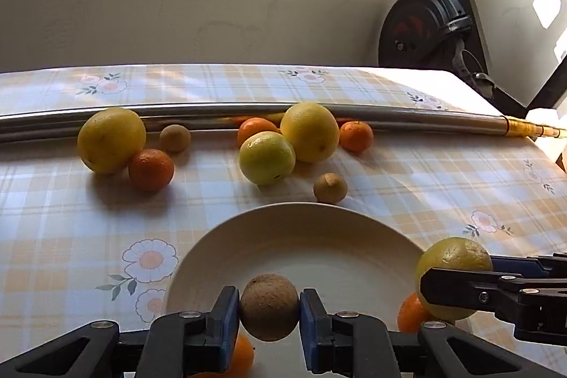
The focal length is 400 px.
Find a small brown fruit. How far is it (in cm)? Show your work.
Pixel: (269, 312)
Endpoints: (269, 274), (269, 341)
Size in pixels = 341 − 274 = 67 px
Actual size ≈ 2.5 cm
Depth = focal length × actual size / size in pixels = 400 × 2.5 / 67 = 14.9 cm
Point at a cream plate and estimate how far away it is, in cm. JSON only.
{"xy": [338, 252], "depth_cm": 30.0}
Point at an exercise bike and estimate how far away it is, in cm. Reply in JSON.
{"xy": [433, 30], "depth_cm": 118.1}
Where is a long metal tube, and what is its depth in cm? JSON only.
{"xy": [198, 116], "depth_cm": 38.4}
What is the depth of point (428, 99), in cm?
55.4
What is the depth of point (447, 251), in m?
0.203
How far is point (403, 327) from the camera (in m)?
0.239
